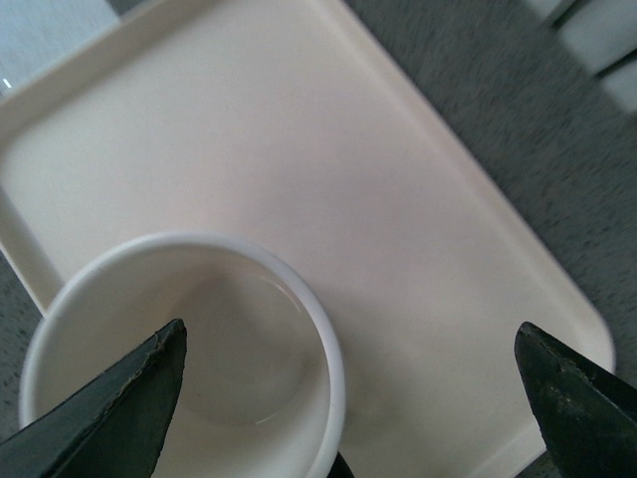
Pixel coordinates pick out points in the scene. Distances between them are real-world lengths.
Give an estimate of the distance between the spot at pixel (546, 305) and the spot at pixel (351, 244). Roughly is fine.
Taking depth into account, the spot at pixel (546, 305) and the spot at pixel (351, 244) are 0.11 m apart.

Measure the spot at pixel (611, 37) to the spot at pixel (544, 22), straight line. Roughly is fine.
distance from the spot at pixel (611, 37) to the spot at pixel (544, 22) is roughly 0.04 m

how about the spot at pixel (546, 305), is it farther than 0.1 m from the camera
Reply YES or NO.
YES

